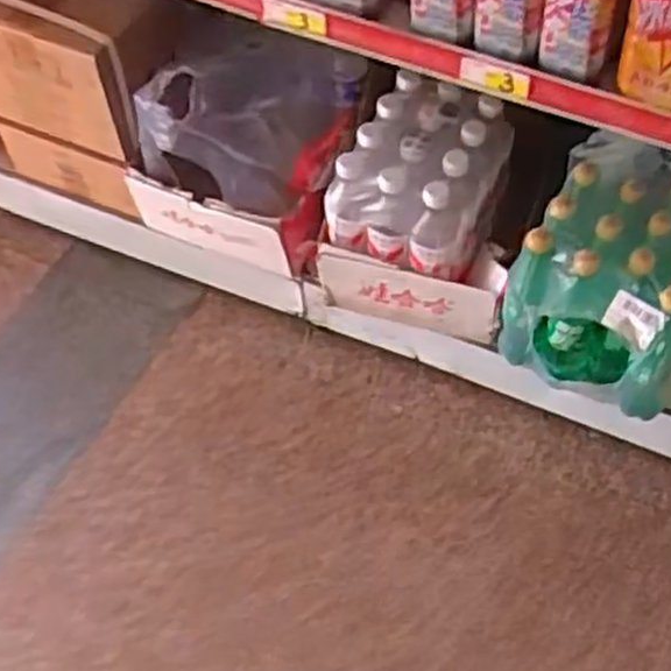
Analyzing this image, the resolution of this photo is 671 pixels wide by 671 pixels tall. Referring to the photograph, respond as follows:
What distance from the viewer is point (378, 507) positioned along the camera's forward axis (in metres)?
1.23

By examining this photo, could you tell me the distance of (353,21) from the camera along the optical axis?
95.5 cm

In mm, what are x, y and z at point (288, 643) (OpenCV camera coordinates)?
(-61, 401, 1134)

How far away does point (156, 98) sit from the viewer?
3.762 feet

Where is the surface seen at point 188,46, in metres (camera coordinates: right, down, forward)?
(-0.178, -0.359, 1.188)

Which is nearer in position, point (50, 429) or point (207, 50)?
point (207, 50)

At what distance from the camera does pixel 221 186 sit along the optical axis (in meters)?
1.20

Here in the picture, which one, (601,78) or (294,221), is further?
(294,221)

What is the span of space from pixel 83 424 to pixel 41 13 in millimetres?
538

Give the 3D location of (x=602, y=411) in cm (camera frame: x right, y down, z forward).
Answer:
(37.9, 10.7, 120.8)

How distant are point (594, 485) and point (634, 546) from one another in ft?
0.34

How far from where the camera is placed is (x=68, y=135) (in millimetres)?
1328

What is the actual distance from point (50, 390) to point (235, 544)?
0.37 metres

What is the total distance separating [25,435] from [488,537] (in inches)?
26.66

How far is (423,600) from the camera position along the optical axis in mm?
1142

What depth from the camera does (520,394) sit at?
128.0 centimetres

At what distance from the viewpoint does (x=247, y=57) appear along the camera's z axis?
1189 mm

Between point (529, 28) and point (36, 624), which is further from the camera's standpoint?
point (36, 624)

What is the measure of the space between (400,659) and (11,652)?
19.72 inches

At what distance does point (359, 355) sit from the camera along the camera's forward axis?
136.3 cm

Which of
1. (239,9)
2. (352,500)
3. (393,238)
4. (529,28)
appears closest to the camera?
(529,28)

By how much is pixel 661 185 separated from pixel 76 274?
94.9 centimetres

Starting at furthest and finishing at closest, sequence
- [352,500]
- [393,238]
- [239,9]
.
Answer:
[352,500]
[393,238]
[239,9]
